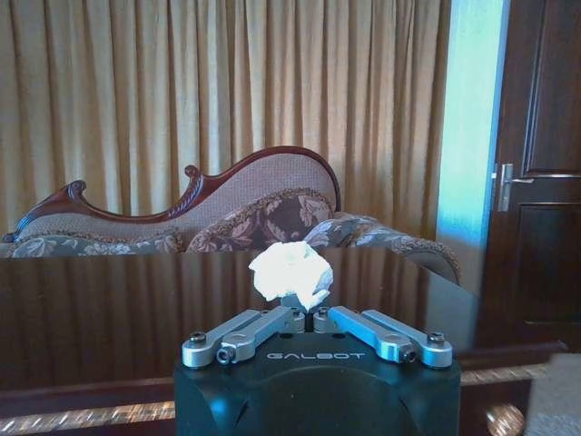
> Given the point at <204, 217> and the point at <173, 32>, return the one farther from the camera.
the point at <173, 32>
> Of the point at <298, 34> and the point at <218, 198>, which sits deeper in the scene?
the point at <298, 34>
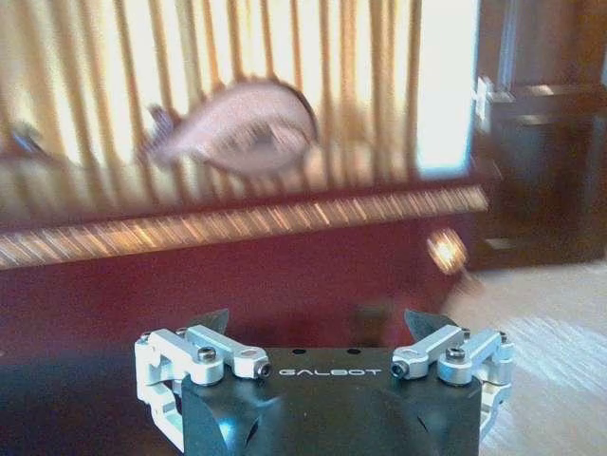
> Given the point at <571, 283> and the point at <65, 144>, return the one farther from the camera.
the point at <65, 144>
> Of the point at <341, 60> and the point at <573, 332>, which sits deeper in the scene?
the point at <341, 60>
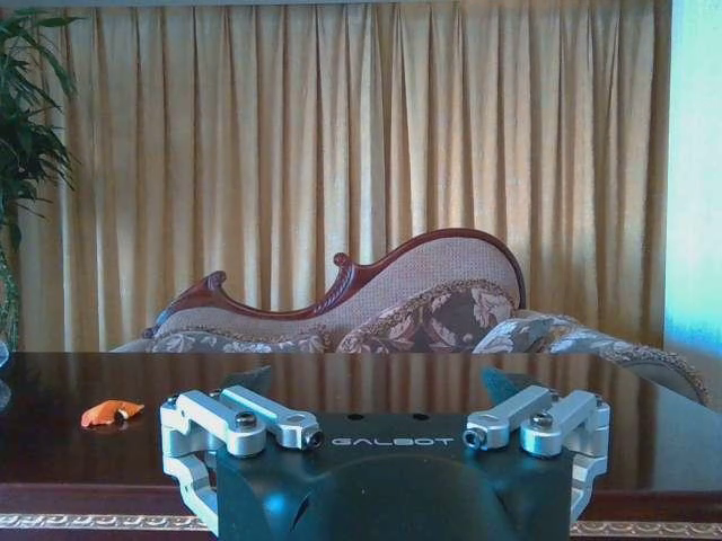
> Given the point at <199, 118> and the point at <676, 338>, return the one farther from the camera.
the point at <199, 118>
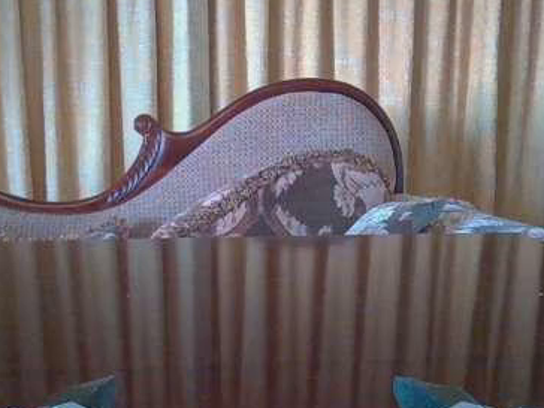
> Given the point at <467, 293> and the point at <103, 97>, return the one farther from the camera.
the point at <103, 97>
